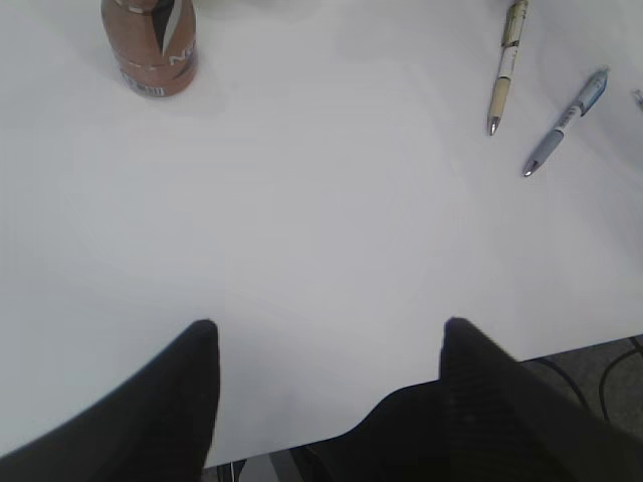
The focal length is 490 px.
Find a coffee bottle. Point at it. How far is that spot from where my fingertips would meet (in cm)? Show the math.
Where the fingertips would meet: at (331, 354), depth ~ 12.0 cm
Coffee bottle: at (151, 45), depth ~ 30.5 cm
Ahead = object depth - fingertip depth = 30.5 - 12.0 = 18.5 cm
Right of the fingertips ~ -10.7 cm
Down from the fingertips ~ -14.1 cm
Distance = sqrt(ahead**2 + right**2 + down**2) = sqrt(18.5**2 + (-10.7)**2 + (-14.1)**2) = 25.6 cm
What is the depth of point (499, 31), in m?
0.466
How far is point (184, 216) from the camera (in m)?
0.369
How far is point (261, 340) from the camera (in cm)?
36.8
